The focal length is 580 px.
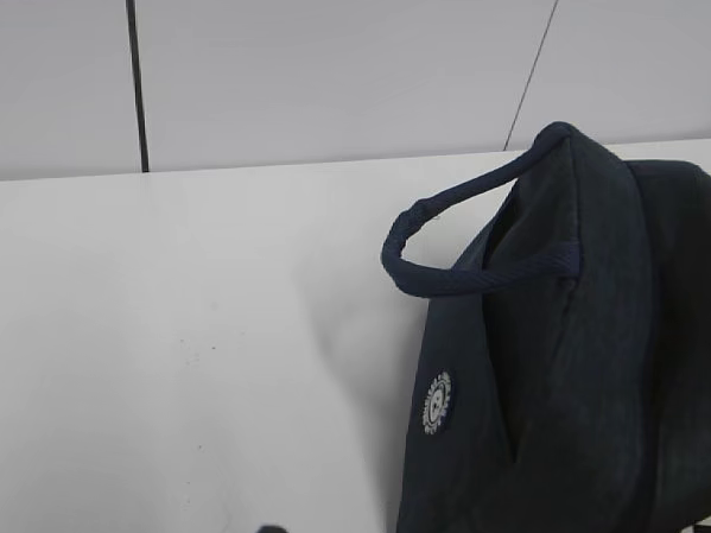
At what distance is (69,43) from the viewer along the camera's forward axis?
0.46 metres

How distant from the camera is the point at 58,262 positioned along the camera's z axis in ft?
1.55

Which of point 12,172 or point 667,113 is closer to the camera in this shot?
point 12,172

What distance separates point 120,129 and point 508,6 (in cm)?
38.6

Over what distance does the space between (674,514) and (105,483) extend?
0.984 feet

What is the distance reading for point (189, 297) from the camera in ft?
1.53

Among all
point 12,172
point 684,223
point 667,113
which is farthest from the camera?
point 667,113

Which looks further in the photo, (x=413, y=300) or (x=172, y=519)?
(x=413, y=300)

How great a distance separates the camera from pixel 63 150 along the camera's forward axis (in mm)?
525

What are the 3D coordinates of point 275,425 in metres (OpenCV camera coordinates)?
(-0.053, 0.107, 0.396)

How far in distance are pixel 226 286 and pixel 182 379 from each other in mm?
95

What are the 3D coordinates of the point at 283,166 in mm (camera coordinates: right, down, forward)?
(-77, -106, 618)

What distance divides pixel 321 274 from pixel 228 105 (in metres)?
0.18

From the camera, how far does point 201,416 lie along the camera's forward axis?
393 millimetres

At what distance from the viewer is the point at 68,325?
1.406ft

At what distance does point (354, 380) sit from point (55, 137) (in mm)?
337

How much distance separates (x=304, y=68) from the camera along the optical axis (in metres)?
0.54

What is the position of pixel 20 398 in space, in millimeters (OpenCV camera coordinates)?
(-215, 84, 382)

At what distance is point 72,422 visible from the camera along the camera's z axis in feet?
1.24

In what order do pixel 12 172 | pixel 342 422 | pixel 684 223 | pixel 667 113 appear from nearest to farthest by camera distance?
pixel 684 223, pixel 342 422, pixel 12 172, pixel 667 113

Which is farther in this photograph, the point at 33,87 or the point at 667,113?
the point at 667,113

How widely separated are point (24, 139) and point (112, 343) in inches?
8.45

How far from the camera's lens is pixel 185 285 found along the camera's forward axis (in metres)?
0.47
